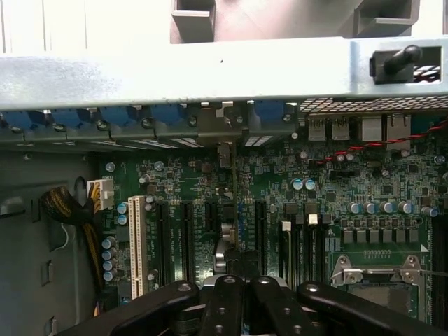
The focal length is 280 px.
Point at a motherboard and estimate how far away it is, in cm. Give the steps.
Location: (344, 222)
Edge pixels: (102, 226), (431, 228)
Size in pixels = sqrt((431 - 102)^2 + (228 - 226)^2) = 329 px
Real size ≈ 27.4 cm
Distance from the camera = focal length * real size / size in pixels = 280 * 27.4 / 329 = 23.3 cm
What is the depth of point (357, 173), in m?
0.224
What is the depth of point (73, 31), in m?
0.245
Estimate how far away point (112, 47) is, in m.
0.245
